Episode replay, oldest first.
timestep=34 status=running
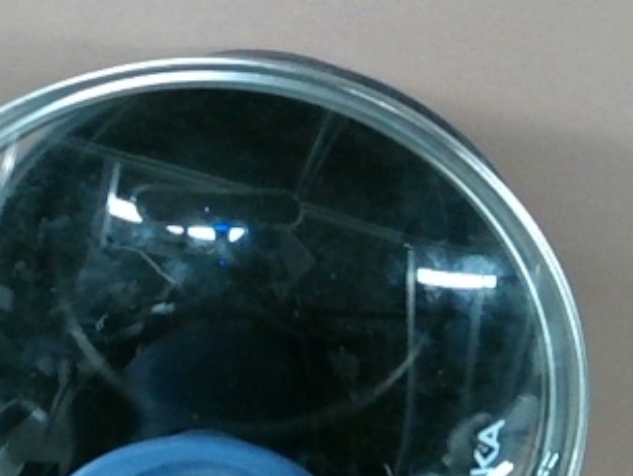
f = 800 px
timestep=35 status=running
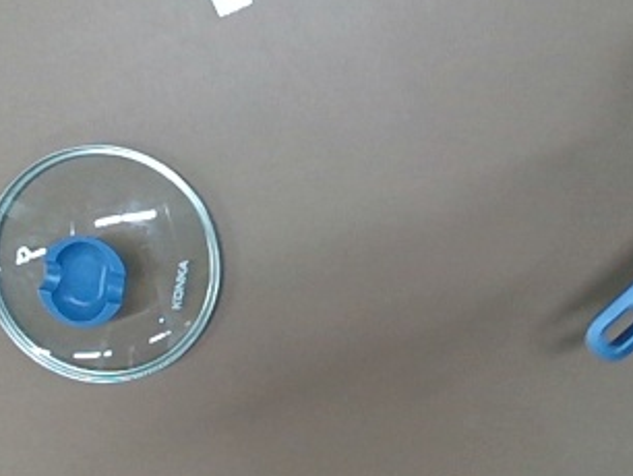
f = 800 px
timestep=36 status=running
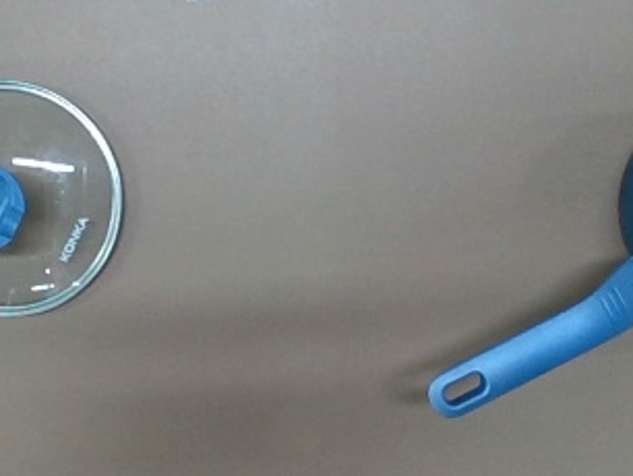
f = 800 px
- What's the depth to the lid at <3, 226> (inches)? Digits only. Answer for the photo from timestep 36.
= 20.2
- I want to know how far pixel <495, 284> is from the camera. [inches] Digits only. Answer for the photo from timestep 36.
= 23.6
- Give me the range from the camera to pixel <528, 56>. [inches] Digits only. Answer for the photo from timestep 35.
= 21.5
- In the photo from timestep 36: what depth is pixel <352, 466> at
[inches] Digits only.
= 24.1
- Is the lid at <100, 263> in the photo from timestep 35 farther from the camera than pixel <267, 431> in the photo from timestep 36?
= No
